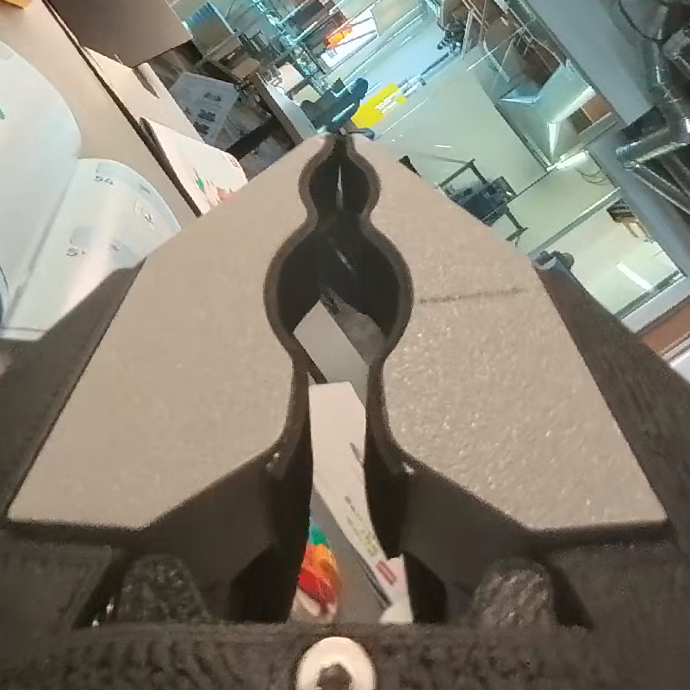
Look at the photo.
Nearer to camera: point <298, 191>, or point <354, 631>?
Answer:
Out of point <298, 191> and point <354, 631>, closest to the camera is point <354, 631>.
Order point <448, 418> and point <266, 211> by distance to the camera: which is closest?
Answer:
Of point <448, 418> and point <266, 211>, the lower depth value goes to point <448, 418>.
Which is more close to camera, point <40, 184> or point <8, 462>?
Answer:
Looking at point <40, 184> and point <8, 462>, the camera sits closer to point <8, 462>.
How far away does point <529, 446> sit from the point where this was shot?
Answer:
The picture puts point <529, 446> at a depth of 0.076 metres.
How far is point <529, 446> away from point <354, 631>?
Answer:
Point <529, 446> and point <354, 631> sit about 0.027 metres from each other.
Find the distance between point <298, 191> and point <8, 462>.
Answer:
The segment joining point <298, 191> and point <8, 462> has a length of 0.058 metres.
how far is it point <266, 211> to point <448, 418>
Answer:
In the real scene, point <266, 211> and point <448, 418> are separated by 0.046 metres, point to point.
